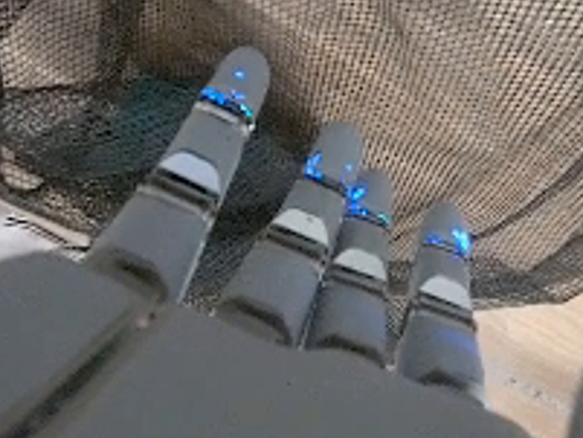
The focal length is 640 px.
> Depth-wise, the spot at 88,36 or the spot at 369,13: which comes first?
the spot at 369,13
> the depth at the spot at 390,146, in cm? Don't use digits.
thirty-three centimetres
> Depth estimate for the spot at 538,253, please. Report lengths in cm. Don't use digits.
thirty-five centimetres
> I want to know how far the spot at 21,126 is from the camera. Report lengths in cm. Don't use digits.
thirty-four centimetres
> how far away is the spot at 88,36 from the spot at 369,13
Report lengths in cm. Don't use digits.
seventeen centimetres
